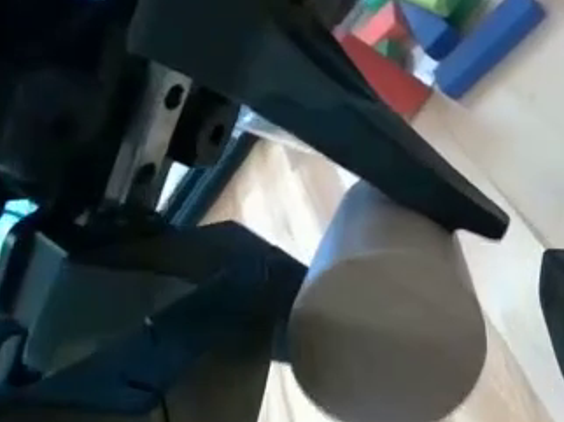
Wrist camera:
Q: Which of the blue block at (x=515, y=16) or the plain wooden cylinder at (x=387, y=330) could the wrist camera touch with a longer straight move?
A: The blue block.
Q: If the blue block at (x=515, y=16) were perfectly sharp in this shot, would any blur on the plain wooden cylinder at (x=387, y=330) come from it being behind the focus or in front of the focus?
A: In front of the focus.
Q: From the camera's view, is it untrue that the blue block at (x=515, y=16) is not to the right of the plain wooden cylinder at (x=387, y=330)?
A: Yes.
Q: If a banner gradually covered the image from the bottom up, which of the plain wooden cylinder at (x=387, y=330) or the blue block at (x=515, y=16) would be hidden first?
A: The plain wooden cylinder.
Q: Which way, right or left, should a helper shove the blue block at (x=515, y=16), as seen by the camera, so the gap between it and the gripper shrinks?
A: Left.
